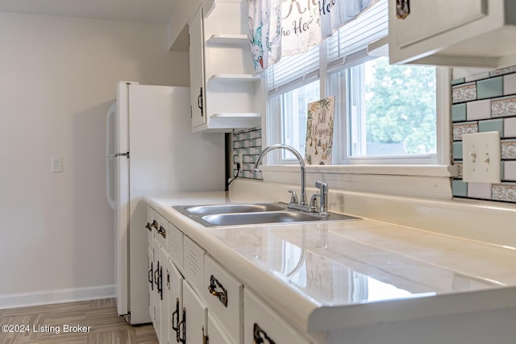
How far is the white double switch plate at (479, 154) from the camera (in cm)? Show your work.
Edges: (481, 132), (481, 183)
True size: about 12.0 cm
Size in pixels = 183 - 132 = 51 px
Focal length: about 480 px
Depth = focal length * true size / size in pixels = 480 * 12.0 / 51 = 112.9 cm
